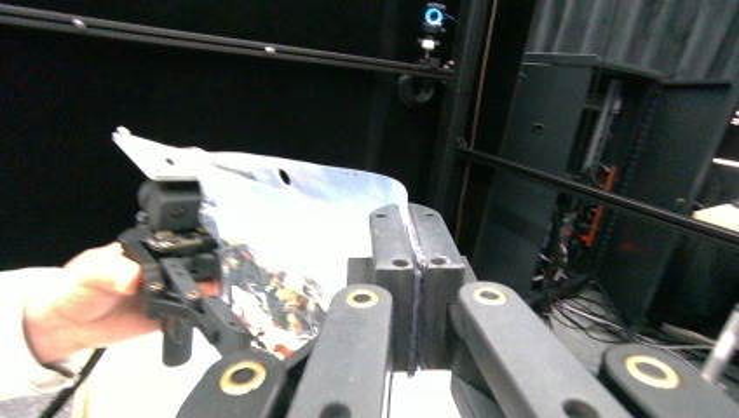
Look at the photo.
(1) Which is the more faraway one, the spot at (579, 25) or the spot at (527, 101)?
Solution: The spot at (579, 25), by depth.
(2) Camera-wise, the spot at (659, 267) or the spot at (307, 112), which is closer?
Solution: Should be the spot at (307, 112).
(3) how far away is the spot at (603, 319) from the camera in this shot
I need it in metres. Round it.
Solution: 1.8 meters or so.
